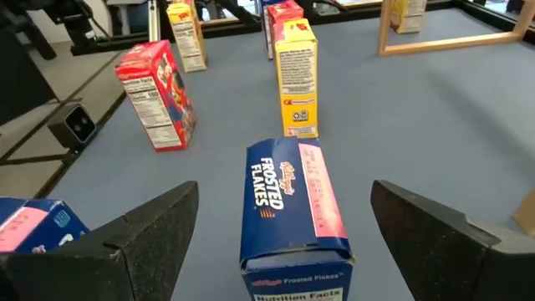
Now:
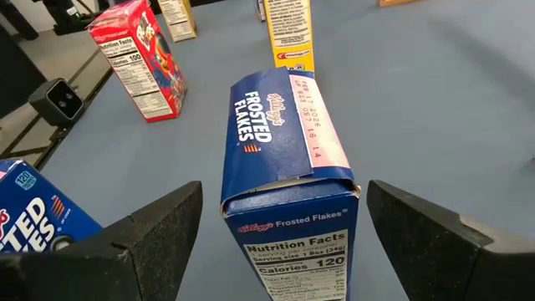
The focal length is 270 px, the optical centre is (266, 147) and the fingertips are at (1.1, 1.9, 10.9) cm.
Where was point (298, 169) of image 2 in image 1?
[305, 238]
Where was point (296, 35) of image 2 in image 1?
[302, 85]
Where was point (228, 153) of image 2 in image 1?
[246, 215]
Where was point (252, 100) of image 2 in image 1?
[266, 166]
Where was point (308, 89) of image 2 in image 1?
[314, 159]
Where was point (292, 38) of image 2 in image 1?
[299, 87]
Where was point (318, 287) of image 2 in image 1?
out of view
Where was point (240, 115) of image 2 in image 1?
[256, 179]
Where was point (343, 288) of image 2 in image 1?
out of view
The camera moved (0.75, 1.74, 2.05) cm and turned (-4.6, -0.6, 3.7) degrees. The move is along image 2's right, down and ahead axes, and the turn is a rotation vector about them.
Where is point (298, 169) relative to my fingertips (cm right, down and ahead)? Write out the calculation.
In image 1: (305, 238)
Lens distortion: small
Corrected for the turn = (305, 238) rotated by (4.6, 0.6, -3.7) degrees = (312, 212)
Disparity in y = 212 - 169 = 43 px
Pixels from centre = 212 - 147 = 65 px
Depth = (focal length * move down - pixels from centre * move ahead) / disparity = (270 * 1.74 - 65 * 2.05) / 43 = (469.8 - 133.25) / 43 = 336.55 / 43 = 7.8 cm
Right of the camera = (x - centre x) * depth / focal length = (298 - 266) * 7.8 / 270 = 0.9 cm
Down from the camera = (y - centre y) * depth / focal length = (169 - 147) * 7.8 / 270 = 0.6 cm
From the fingertips = (right, down, depth) - fingertips = (0.9, 0.6, 7.8) - (1.1, 1.9, 10.9) = (-0.2, -1.3, -3.1) cm
Between the fingers? no
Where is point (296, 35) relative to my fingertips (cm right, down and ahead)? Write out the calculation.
In image 1: (302, 85)
Lens distortion: small
Corrected for the turn = (302, 85) rotated by (4.6, 0.6, -3.7) degrees = (301, 59)
Disparity in y = 59 - 35 = 24 px
Pixels from centre = 59 - 147 = -88 px
Depth = (focal length * move down - pixels from centre * move ahead) / disparity = (270 * 1.74 - (-88) * 2.05) / 24 = (469.8 - (-180.4)) / 24 = 650.2 / 24 = 27.1 cm
Right of the camera = (x - centre x) * depth / focal length = (296 - 266) * 27.1 / 270 = 3.0 cm
Down from the camera = (y - centre y) * depth / focal length = (35 - 147) * 27.1 / 270 = -11.2 cm
From the fingertips = (right, down, depth) - fingertips = (3.0, -11.2, 27.1) - (1.1, 1.9, 10.9) = (1.9, -13.1, 16.2) cm
Between the fingers? no
